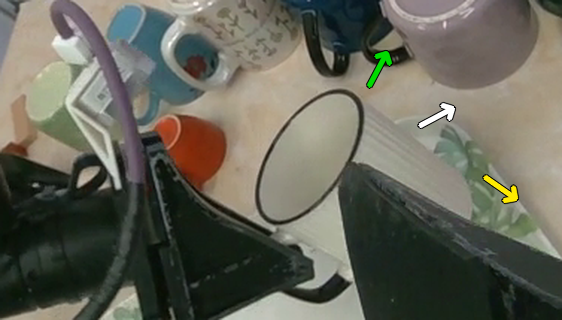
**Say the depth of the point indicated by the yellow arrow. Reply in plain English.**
Measured from the camera, the point indicated by the yellow arrow is 459 mm away.

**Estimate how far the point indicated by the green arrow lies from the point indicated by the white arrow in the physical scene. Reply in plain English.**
The distance of the point indicated by the white arrow from the point indicated by the green arrow is about 68 mm.

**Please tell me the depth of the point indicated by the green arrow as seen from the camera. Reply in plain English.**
The estimated depth of the point indicated by the green arrow from the camera is 546 mm.

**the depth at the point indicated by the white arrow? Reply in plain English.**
Judging by eye, the point indicated by the white arrow is 523 mm from the camera.

